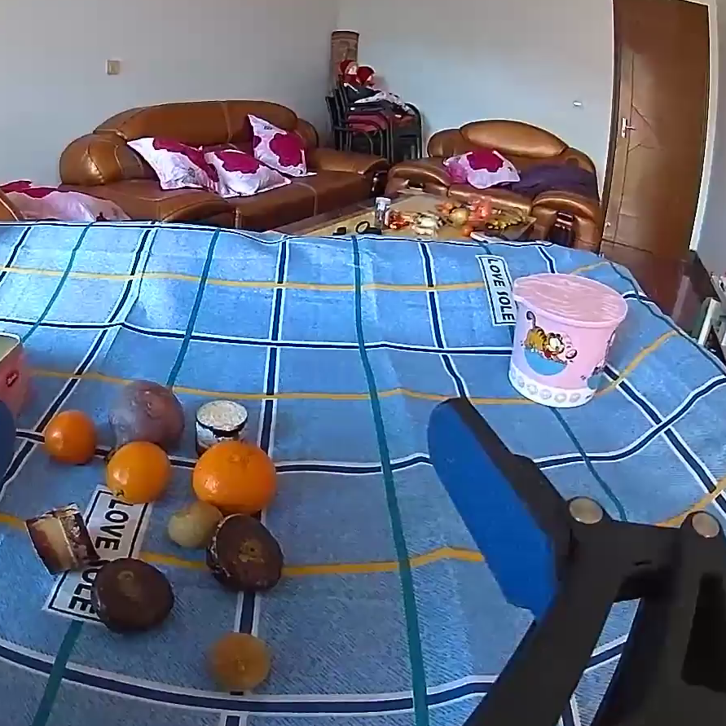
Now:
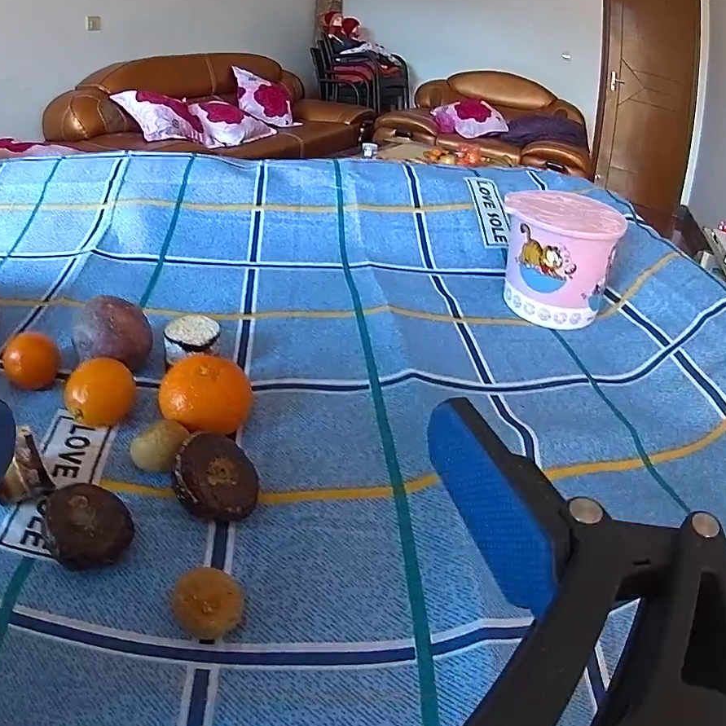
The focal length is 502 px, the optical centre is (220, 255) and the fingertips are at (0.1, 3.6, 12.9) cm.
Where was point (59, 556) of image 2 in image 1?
[107, 620]
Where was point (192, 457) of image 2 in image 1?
[225, 537]
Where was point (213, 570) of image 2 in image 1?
[242, 634]
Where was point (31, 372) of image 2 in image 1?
[72, 450]
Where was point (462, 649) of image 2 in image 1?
[453, 700]
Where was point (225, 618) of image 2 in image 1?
[253, 674]
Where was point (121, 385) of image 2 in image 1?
[157, 466]
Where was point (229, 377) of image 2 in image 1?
[257, 463]
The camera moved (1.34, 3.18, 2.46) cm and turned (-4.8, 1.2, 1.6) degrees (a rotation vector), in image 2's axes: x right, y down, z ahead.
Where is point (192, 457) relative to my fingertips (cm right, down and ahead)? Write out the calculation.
Same point in image 1: (225, 537)
Lens distortion: too large to triangulate
Estimated depth ~ 19.5 cm
Right of the camera ~ -1.1 cm
Down from the camera ~ 8.3 cm
From the fingertips = (right, down, depth) - fingertips = (-1.1, 8.3, 19.5) - (0.1, 3.6, 12.9) = (-1.2, 4.7, 6.6) cm
Between the fingers? no
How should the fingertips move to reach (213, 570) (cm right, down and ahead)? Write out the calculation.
Same point in image 1: (242, 634)
Lens distortion: too large to triangulate
Estimated depth ~ 15.5 cm
Right of the camera ~ -0.2 cm
Down from the camera ~ 11.4 cm
From the fingertips = (right, down, depth) - fingertips = (-0.2, 11.4, 15.5) - (0.1, 3.6, 12.9) = (-0.3, 7.8, 2.6) cm
Between the fingers? no
